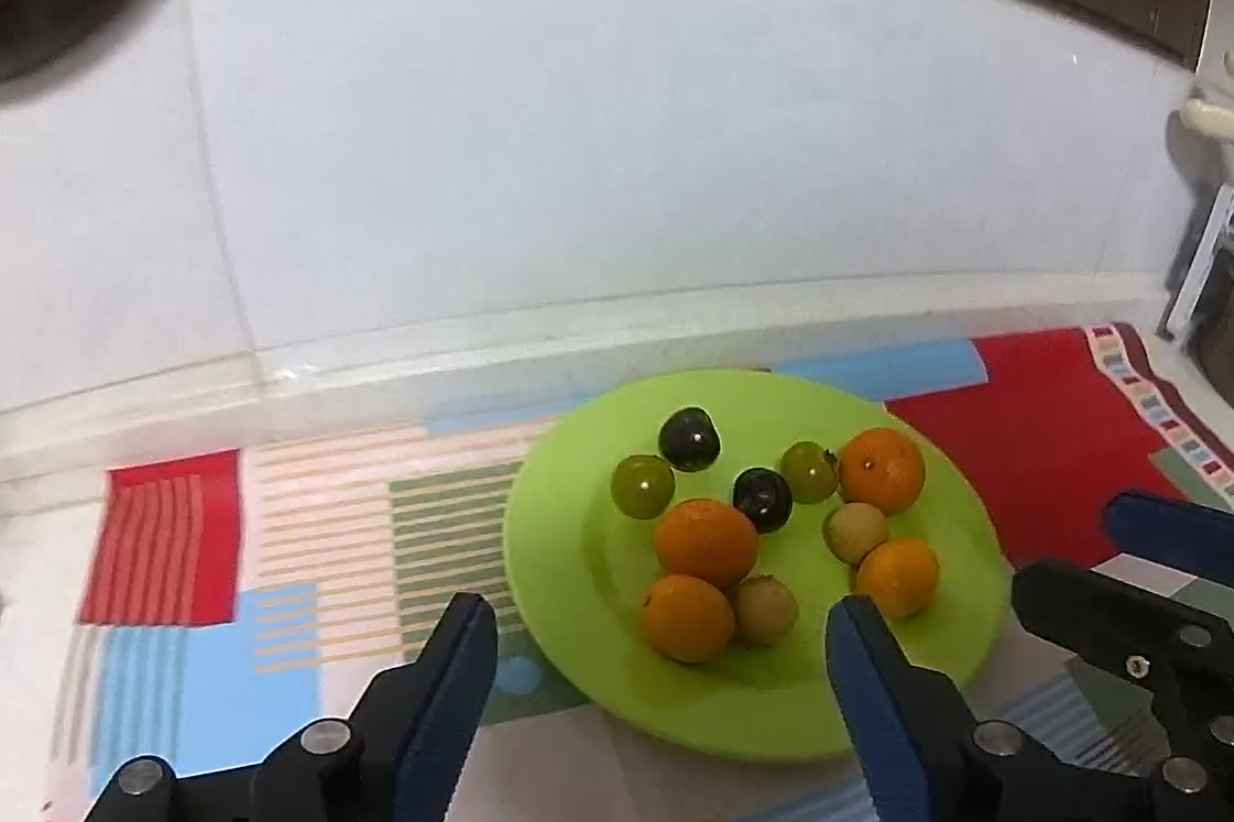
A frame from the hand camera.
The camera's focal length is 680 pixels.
Prompt: width check, the orange @ (702, 539) vs 2 centimetres: is it wider
Response: yes

Prompt: From this vantage point, how far off is the green plate @ (580, 563)?
Response: 26.9 centimetres

Prompt: Depth estimate for the orange @ (702, 539), please.
Response: 25.0 centimetres

Prompt: How far is the orange @ (702, 539) away from the green plate @ (580, 563)?
Response: 5.3 centimetres

